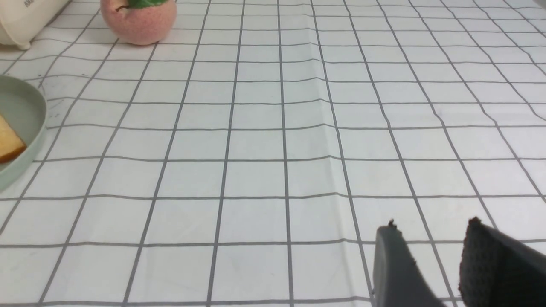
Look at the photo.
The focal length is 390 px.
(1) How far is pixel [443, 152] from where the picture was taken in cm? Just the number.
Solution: 31.6
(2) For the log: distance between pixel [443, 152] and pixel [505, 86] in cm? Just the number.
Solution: 13.5
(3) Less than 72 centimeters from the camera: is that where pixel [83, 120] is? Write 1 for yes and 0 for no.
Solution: 1
